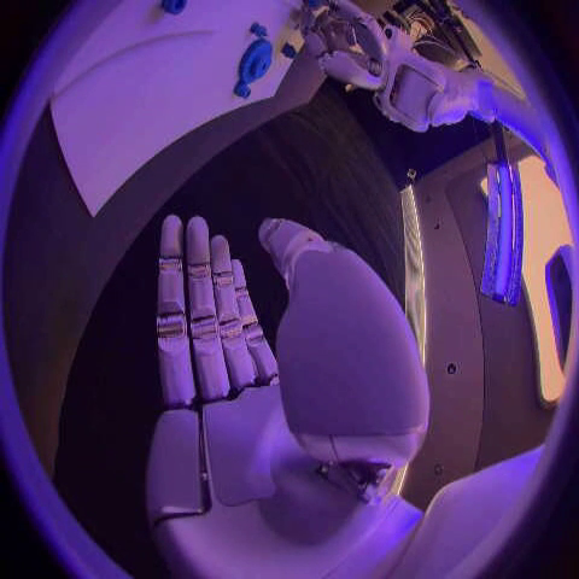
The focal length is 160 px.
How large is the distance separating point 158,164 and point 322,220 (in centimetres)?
83.0

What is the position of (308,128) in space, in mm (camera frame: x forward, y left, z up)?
(1033, -180, 1016)

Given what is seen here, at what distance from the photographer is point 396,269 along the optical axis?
133.8cm

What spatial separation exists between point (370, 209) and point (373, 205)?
10.3 cm

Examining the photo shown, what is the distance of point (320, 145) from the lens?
1.061m

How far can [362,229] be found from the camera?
43.63 inches

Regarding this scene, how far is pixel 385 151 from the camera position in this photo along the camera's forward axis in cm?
199.1

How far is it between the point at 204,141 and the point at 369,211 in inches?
55.54

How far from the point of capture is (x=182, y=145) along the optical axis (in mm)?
167

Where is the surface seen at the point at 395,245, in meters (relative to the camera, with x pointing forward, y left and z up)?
(1.448, -1.150, 0.368)

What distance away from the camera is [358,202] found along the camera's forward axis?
1178 millimetres

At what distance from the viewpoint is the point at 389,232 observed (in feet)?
4.674

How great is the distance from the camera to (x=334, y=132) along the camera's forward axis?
1279 millimetres

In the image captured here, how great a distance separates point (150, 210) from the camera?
0.190 meters

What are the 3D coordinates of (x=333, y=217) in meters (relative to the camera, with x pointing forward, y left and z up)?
(0.933, -0.295, 0.352)

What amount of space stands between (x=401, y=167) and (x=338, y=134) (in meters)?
1.650
